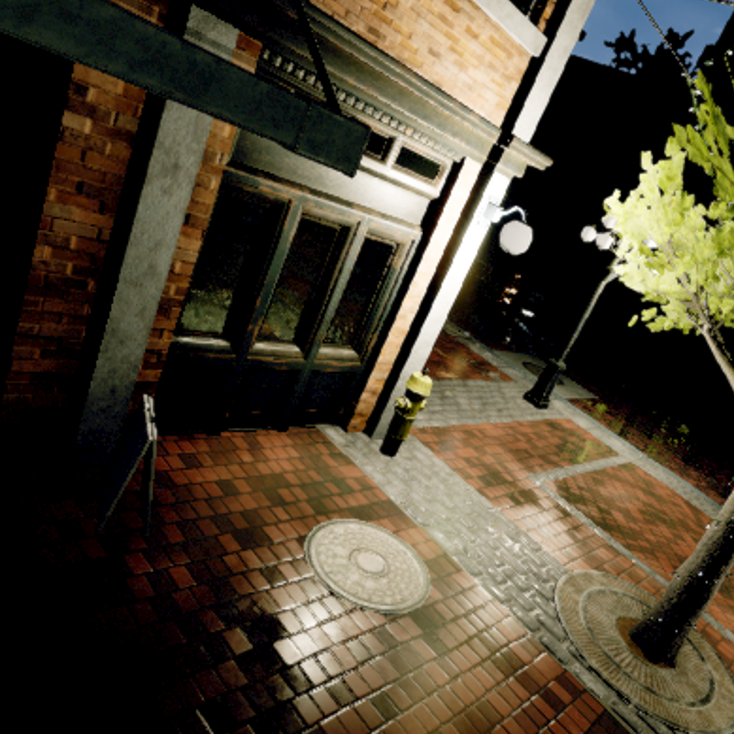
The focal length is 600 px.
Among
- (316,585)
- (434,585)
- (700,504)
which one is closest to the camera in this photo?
(316,585)

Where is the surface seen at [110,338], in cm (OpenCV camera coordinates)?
(-164, -16, 428)

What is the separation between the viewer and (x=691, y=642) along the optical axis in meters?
5.28

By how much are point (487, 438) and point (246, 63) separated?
218 inches

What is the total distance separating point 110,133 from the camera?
3911 millimetres

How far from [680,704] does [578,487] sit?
3537mm

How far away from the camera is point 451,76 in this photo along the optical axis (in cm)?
504

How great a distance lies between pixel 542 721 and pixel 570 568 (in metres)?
2.16

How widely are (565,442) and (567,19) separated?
5.99 m

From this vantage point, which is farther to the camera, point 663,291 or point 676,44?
point 676,44

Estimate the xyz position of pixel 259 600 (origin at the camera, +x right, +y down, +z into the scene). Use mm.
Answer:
(-681, 1547, 4013)

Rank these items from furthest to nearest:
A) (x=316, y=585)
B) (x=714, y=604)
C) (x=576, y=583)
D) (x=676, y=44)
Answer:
(x=676, y=44), (x=714, y=604), (x=576, y=583), (x=316, y=585)

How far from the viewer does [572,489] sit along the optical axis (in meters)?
7.61

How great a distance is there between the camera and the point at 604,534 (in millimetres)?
6720

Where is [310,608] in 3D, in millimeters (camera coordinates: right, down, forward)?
(-364, 1653, 4105)

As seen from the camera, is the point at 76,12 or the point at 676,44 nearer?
the point at 76,12

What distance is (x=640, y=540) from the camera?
6.98m

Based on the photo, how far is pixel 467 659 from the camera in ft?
13.6

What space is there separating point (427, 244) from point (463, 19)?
187 cm

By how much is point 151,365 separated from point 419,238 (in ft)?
8.92

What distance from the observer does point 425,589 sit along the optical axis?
461cm

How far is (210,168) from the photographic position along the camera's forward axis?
4.26 m

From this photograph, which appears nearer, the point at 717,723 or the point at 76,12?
the point at 76,12
